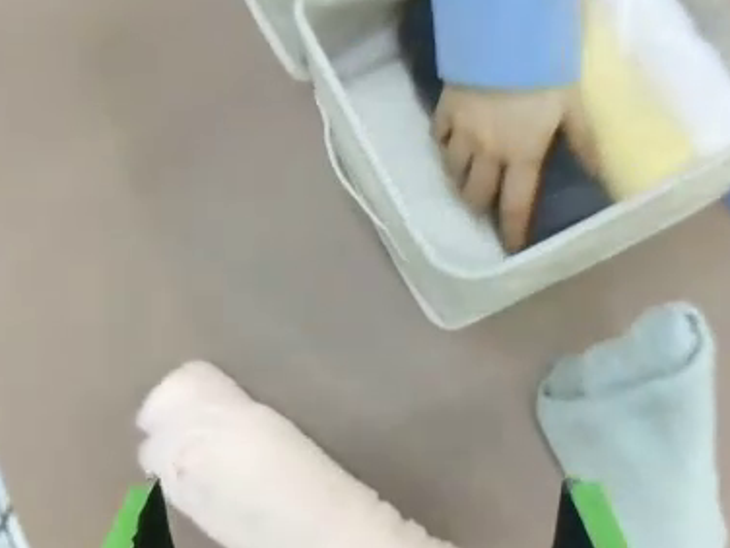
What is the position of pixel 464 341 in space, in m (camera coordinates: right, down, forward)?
(0.070, 0.047, 0.490)

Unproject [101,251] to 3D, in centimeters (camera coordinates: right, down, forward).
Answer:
(-20.0, -1.8, 51.3)

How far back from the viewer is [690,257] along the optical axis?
1.641 feet

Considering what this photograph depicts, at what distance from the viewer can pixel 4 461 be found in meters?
0.48

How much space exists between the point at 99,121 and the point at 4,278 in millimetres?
148

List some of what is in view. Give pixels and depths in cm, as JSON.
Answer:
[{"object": "pink roll", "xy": [299, 510], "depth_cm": 39.6}]

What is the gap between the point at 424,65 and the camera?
0.52 meters

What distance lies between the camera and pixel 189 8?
0.56 metres

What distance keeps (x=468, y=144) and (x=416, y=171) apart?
0.07m

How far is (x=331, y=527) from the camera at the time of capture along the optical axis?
0.40m

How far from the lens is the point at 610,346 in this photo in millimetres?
345

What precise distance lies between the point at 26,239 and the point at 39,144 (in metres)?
0.08

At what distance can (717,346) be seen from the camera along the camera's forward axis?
1.587 ft

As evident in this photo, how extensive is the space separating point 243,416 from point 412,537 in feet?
0.41

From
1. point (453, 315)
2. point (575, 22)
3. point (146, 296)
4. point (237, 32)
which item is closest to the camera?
point (575, 22)

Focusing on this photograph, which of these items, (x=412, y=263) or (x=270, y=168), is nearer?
(x=412, y=263)

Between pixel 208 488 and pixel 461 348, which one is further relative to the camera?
pixel 461 348

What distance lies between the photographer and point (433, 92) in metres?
0.52
